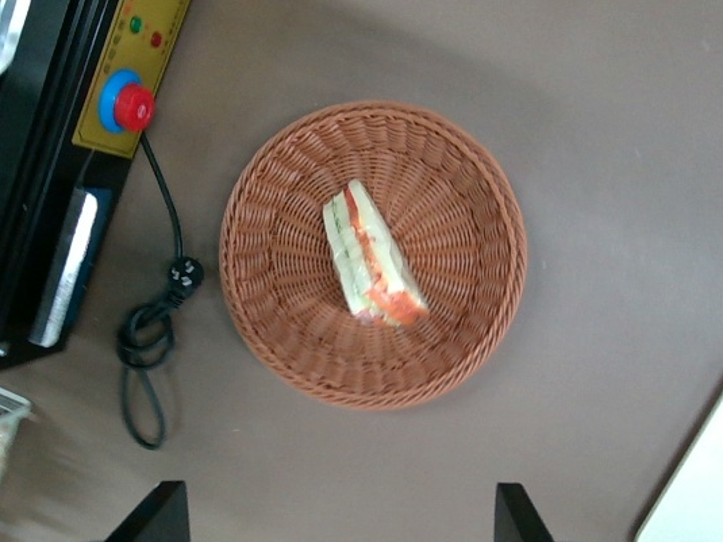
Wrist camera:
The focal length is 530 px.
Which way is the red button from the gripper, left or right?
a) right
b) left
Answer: b)
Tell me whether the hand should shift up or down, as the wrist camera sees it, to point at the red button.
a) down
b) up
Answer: b)
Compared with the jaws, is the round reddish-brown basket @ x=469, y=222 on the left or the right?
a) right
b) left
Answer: a)
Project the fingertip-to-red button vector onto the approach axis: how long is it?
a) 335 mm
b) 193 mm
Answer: a)
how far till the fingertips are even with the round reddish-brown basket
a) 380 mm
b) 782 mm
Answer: a)
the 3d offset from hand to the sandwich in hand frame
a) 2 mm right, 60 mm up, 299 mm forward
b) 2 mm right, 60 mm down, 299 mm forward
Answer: a)
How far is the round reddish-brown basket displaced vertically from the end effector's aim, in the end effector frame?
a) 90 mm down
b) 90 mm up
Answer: b)
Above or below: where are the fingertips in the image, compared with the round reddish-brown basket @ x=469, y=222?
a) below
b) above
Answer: a)
